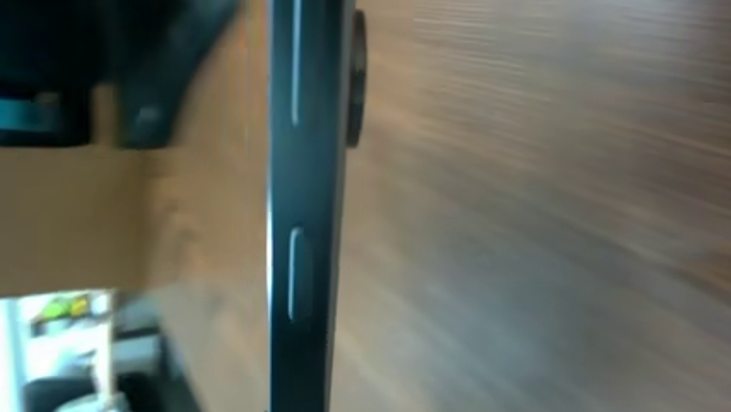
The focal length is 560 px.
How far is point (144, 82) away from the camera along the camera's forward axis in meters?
0.157

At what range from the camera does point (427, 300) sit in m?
0.294

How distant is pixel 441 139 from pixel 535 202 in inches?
2.47

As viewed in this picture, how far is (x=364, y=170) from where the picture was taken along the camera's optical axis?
0.337 meters

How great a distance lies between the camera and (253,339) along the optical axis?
49.7cm

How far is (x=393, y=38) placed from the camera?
0.309m

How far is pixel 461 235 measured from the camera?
0.894ft

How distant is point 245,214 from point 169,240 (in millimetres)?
277

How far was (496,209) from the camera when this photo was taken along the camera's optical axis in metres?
0.255

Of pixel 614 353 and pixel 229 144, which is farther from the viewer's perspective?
pixel 229 144

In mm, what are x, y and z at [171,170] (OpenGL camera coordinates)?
(-249, 46, -692)

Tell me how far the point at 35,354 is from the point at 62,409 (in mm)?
269

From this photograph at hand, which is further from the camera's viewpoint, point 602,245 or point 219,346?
point 219,346

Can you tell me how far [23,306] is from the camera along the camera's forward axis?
2.127 metres

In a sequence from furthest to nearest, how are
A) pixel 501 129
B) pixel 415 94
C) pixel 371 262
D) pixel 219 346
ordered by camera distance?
pixel 219 346 → pixel 371 262 → pixel 415 94 → pixel 501 129

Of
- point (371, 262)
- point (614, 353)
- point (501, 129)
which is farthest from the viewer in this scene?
point (371, 262)

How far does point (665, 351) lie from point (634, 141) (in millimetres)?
72

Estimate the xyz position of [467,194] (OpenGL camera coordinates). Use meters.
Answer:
(0.047, 0.005, -0.268)

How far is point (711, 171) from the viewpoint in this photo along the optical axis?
0.603ft

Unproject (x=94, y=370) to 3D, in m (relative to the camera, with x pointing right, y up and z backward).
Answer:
(-1.195, -0.723, -2.278)

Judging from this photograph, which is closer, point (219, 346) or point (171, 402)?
point (219, 346)

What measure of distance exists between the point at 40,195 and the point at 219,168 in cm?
37.0

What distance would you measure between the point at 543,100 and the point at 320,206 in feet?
0.623
